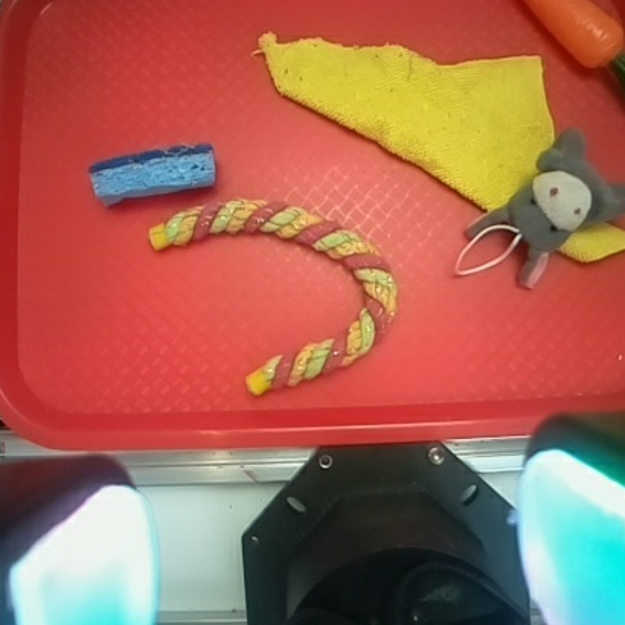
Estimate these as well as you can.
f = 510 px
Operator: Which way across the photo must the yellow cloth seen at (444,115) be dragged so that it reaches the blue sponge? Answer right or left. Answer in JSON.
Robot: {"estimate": "left"}
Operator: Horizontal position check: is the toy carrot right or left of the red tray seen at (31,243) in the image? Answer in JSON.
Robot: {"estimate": "right"}
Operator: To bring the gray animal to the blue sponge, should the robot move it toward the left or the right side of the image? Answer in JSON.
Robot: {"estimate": "left"}
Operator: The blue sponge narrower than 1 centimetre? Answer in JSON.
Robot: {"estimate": false}
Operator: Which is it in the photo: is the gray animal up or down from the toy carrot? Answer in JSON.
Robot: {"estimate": "down"}
